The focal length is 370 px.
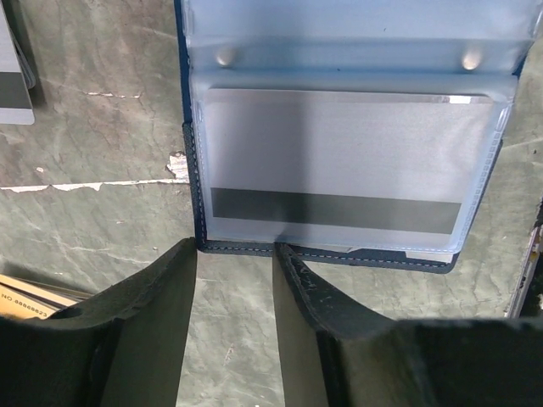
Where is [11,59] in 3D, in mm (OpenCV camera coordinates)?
(-89, -49, 119)

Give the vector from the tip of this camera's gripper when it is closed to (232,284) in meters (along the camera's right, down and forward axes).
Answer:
(-0.003, 0.019, 0.021)

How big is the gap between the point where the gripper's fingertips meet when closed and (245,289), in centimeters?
3.0

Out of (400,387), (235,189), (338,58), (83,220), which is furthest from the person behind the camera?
(83,220)

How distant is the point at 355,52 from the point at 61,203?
0.443ft

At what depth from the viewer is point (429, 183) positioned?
121mm

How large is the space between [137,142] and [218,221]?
0.144 ft

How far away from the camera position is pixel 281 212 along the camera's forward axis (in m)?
0.133

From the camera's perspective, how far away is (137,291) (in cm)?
8.8

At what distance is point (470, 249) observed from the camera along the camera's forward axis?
0.481 feet

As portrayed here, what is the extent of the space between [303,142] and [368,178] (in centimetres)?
2.5

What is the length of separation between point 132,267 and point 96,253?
0.019 metres

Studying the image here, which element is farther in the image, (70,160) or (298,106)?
(70,160)

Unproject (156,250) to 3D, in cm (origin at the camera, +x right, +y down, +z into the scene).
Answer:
(-5.3, 2.1, 16.4)

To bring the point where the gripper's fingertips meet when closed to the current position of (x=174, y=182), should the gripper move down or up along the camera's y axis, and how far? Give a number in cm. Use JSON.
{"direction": "up", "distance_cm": 2.7}

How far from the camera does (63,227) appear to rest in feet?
0.536

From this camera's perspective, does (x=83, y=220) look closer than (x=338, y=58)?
No

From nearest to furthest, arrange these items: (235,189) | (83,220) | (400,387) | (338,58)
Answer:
(400,387), (338,58), (235,189), (83,220)

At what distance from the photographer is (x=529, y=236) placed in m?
0.141

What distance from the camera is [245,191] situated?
13.0cm

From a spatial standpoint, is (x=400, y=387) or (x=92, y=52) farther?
(x=92, y=52)

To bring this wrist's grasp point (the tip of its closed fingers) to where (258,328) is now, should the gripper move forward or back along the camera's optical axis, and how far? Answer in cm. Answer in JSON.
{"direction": "forward", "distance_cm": 3.3}

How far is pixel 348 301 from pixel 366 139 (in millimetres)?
53

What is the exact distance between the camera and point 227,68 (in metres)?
0.113

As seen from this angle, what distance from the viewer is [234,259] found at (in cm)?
16.1

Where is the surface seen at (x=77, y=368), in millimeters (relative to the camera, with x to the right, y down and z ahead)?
(-27, 23, 49)

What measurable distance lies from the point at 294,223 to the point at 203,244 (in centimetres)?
3.9
